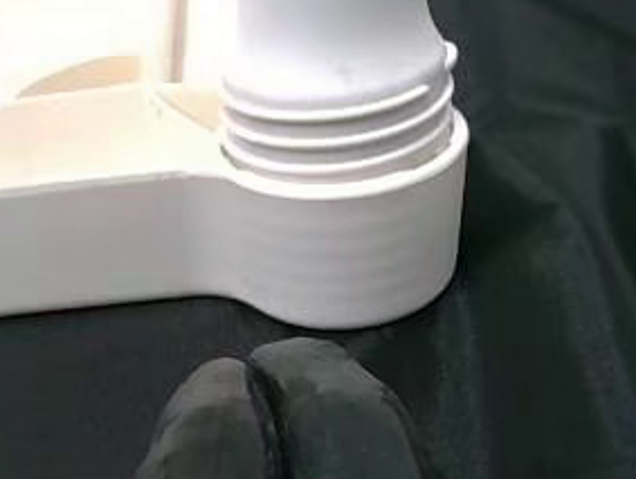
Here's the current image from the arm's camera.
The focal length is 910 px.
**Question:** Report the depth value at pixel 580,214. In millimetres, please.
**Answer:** 240

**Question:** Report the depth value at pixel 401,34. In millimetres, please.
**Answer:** 182

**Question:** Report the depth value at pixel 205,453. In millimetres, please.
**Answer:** 69

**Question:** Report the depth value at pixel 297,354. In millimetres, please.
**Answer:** 89

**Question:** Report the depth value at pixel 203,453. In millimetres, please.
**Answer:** 69

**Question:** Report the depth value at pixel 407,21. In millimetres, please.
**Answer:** 182

